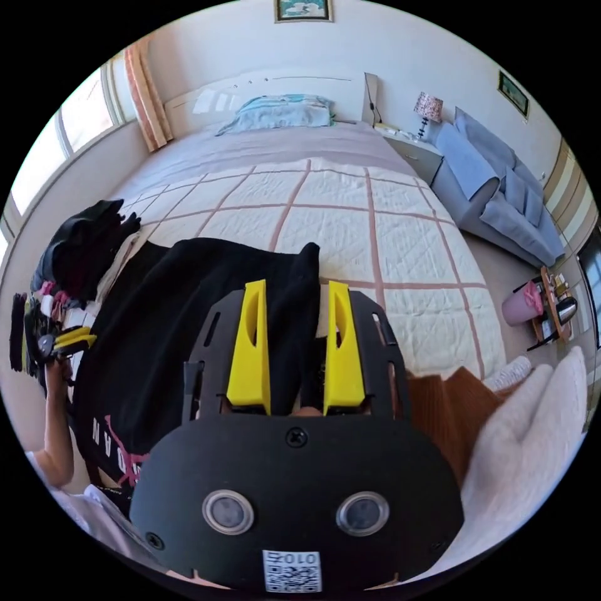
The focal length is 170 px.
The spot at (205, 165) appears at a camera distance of 54.3 cm.
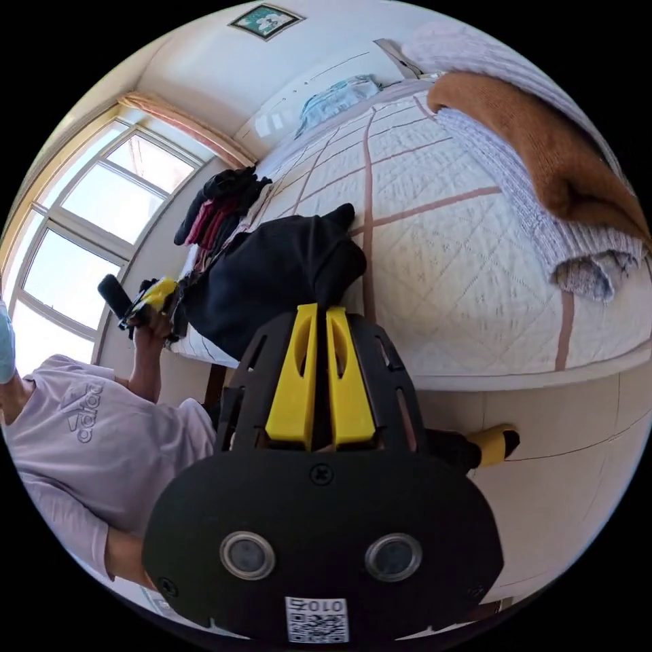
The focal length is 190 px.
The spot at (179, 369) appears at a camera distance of 132.5 cm.
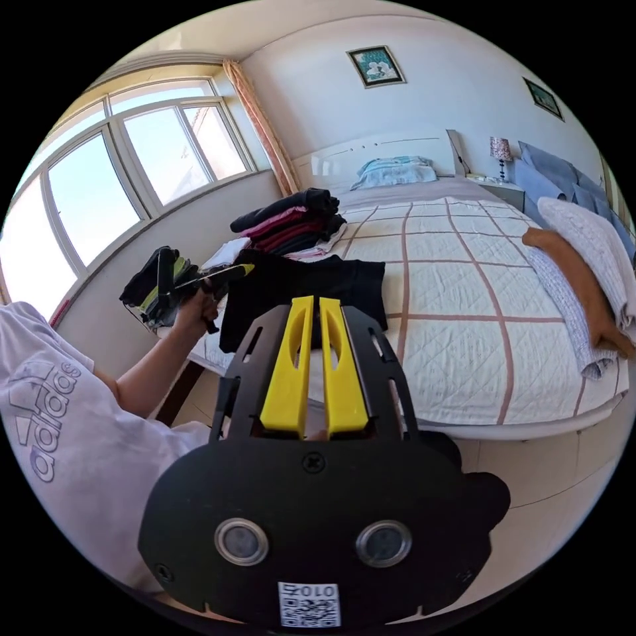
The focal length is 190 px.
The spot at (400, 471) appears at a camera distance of 4.1 cm.
